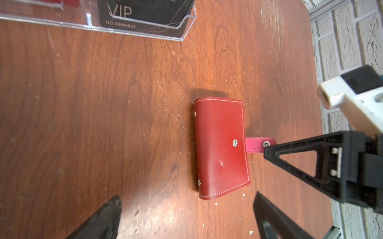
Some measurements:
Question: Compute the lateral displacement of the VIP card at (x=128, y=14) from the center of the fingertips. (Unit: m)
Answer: left 0.050

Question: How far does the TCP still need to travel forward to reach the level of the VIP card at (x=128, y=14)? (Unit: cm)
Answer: 8.5

